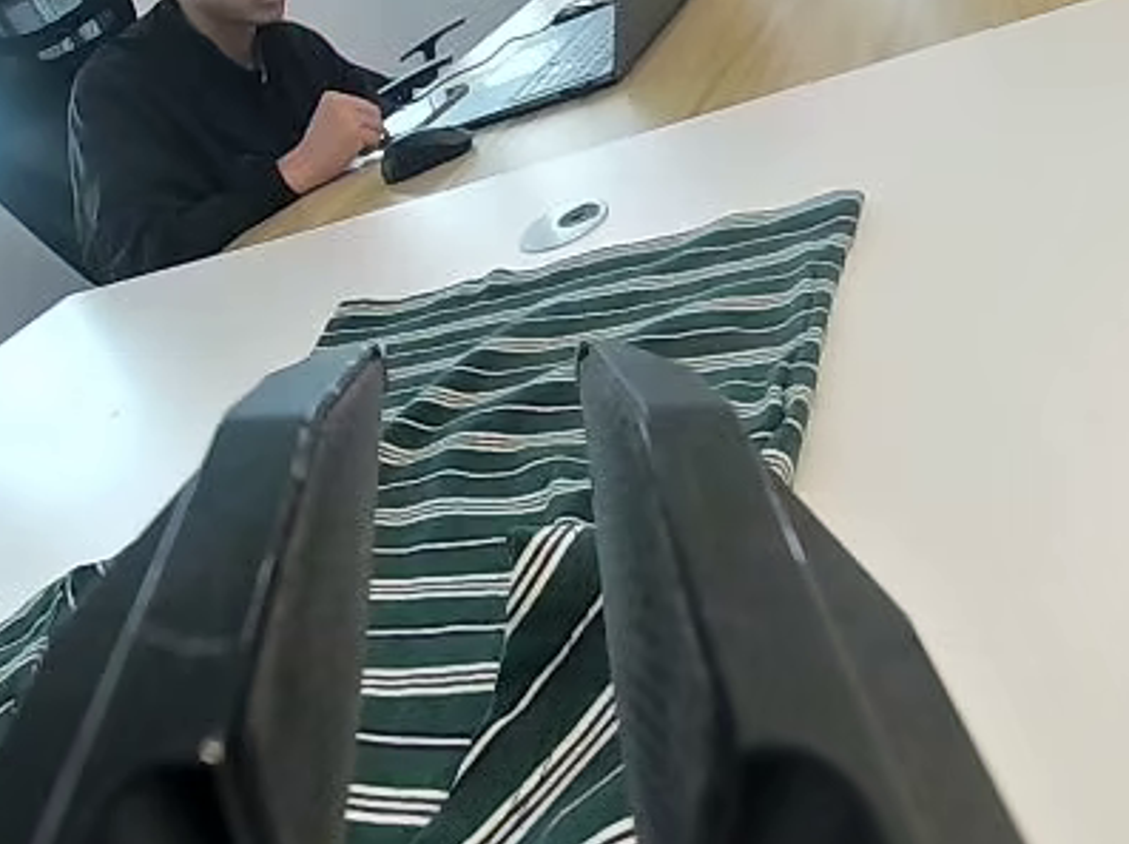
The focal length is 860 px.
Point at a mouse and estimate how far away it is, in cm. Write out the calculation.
Position in the image: (410, 154)
Opposite edges: (382, 167), (469, 132)
Size in the image = sqrt((469 - 382)^2 + (167 - 132)^2) = 94 px
Real size ≈ 9.3 cm
Distance = focal length * real size / size in the image = 860 * 9.3 / 94 = 85.1 cm
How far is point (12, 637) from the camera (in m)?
0.382
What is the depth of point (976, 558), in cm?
21.0
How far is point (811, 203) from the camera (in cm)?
38.2
